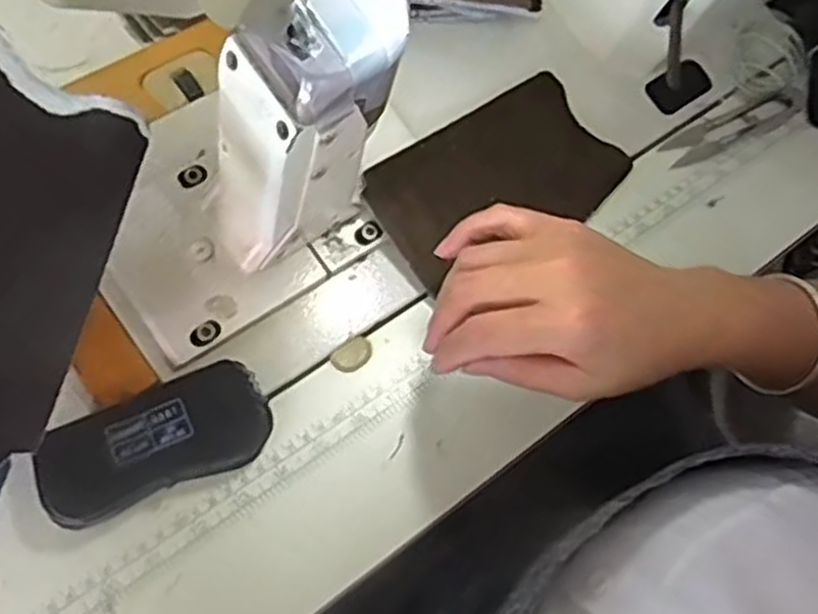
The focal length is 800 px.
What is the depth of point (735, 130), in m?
0.554
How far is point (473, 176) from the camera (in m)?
0.498
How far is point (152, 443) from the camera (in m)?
0.408
